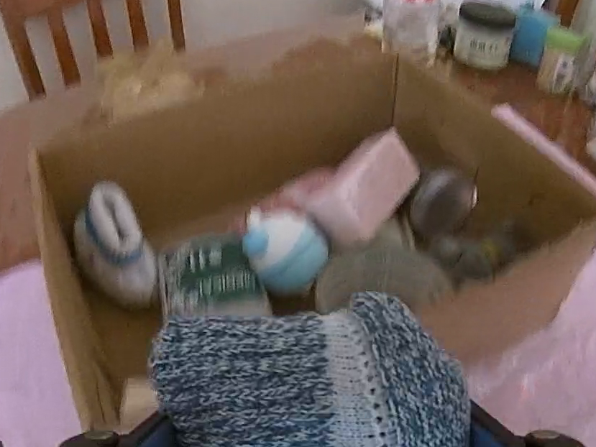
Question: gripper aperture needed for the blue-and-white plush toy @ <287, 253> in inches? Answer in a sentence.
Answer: Edge to edge, the blue-and-white plush toy @ <287, 253> spans 1.9 inches.

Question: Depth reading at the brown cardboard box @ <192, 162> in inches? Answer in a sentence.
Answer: The brown cardboard box @ <192, 162> has a depth from the camera of 14.3 inches.

